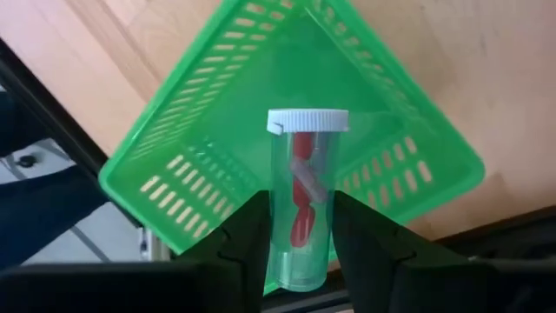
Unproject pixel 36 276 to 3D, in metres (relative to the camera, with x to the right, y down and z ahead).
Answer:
(-0.029, 0.015, 0.034)

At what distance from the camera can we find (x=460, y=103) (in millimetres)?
145

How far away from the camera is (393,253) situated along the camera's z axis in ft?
0.20

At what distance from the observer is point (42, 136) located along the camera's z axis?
0.23 m

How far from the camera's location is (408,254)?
6.1 cm

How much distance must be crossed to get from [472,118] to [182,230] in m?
0.18

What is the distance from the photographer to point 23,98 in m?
0.21

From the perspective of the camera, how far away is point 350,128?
0.536 feet

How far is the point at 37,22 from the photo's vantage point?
7.48 inches

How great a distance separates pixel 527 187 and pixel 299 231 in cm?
14.4

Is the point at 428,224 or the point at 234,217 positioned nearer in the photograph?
the point at 234,217

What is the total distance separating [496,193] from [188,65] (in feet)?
0.58

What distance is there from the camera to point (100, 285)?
1.36 inches

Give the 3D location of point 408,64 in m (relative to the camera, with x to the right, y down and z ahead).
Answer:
(0.067, -0.046, 0.143)

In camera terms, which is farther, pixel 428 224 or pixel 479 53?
pixel 428 224

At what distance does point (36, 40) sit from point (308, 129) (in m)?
0.22

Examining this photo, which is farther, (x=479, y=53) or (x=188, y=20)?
(x=188, y=20)
